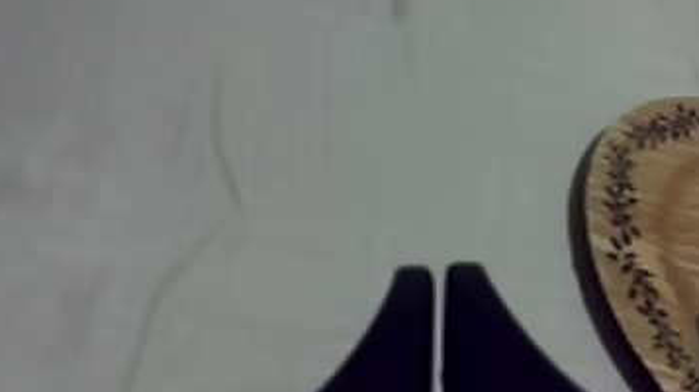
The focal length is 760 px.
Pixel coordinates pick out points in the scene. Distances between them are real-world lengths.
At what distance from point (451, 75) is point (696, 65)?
0.218 meters

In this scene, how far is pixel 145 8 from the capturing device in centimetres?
44.0

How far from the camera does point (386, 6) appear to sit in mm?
489

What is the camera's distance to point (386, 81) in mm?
437

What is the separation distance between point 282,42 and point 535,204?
0.574ft

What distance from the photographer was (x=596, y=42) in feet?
1.698

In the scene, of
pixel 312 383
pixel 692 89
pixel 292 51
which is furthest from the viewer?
pixel 692 89

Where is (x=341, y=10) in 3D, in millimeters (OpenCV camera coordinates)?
(-6, -118, 476)

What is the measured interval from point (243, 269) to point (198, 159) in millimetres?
68

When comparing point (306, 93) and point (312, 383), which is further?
point (306, 93)

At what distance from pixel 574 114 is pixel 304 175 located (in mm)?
182

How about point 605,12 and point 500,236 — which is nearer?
point 500,236

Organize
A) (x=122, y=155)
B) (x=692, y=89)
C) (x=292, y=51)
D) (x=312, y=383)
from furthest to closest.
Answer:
(x=692, y=89), (x=292, y=51), (x=122, y=155), (x=312, y=383)

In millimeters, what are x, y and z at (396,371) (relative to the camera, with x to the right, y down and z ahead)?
(6, 22, 95)

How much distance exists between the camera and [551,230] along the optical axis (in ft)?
1.254

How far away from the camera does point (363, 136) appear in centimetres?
40.3

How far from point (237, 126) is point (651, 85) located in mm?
291

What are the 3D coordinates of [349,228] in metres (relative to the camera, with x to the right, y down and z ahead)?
(0.000, 0.015, 0.360)

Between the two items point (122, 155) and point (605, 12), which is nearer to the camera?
point (122, 155)

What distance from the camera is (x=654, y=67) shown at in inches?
20.24

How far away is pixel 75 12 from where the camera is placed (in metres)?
0.427

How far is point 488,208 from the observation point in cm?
38.6

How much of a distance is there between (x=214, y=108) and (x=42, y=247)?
121mm
